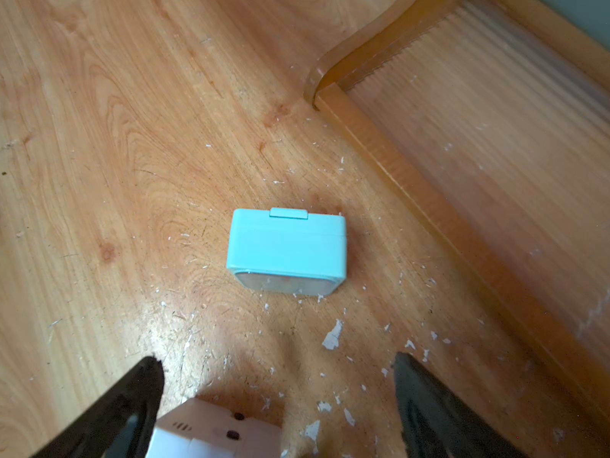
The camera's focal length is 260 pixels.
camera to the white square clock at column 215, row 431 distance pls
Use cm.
12.3 cm
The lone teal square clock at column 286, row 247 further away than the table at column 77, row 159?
No
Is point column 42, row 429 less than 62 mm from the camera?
No
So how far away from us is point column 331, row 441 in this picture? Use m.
0.162 m
